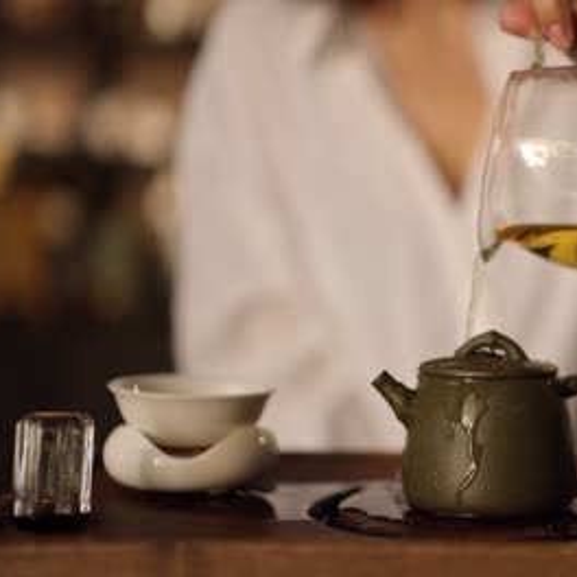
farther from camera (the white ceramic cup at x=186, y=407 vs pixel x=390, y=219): pixel x=390, y=219
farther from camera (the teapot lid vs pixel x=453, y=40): pixel x=453, y=40
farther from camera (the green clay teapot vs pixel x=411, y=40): pixel x=411, y=40
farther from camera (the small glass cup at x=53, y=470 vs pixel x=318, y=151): pixel x=318, y=151
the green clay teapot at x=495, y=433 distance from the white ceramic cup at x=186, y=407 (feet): 0.6
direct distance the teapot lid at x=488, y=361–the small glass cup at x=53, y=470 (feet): 0.8
